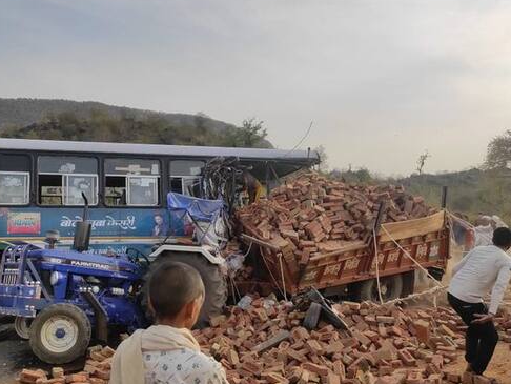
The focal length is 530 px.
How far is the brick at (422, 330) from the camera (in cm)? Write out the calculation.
Opposite edges: (420, 319), (422, 343)
Physical span ~ 28.7 cm
Span in pixels = sqrt((422 - 420)**2 + (343 - 319)**2) = 24 px
Depth = focal length * physical span / span in pixels = 530 * 28.7 / 24 = 633.8 cm
